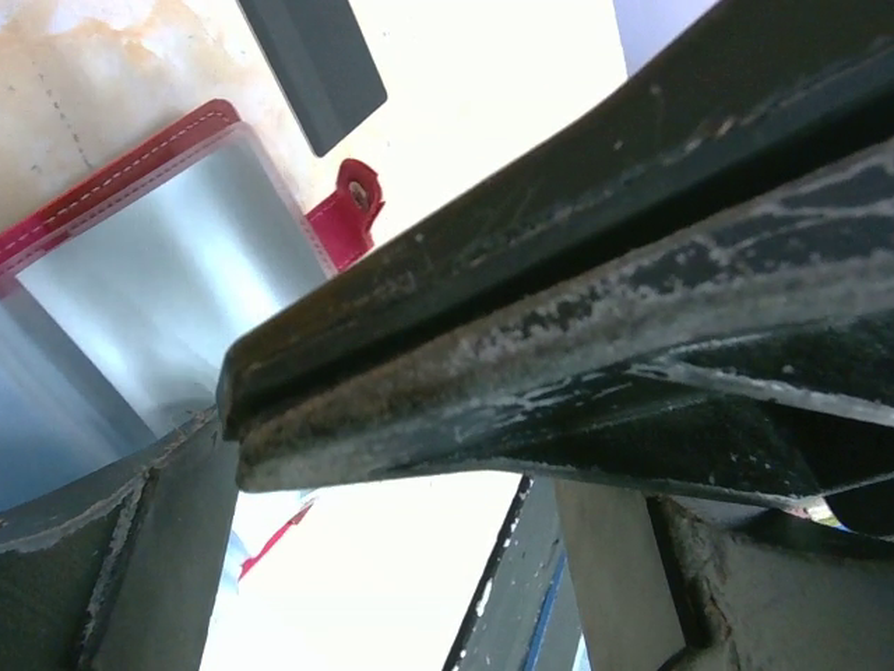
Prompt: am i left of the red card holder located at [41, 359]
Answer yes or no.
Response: No

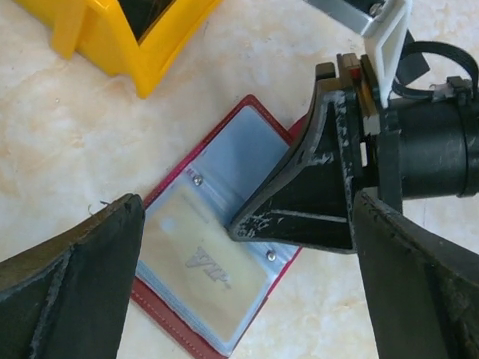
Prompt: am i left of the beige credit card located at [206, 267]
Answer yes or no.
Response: No

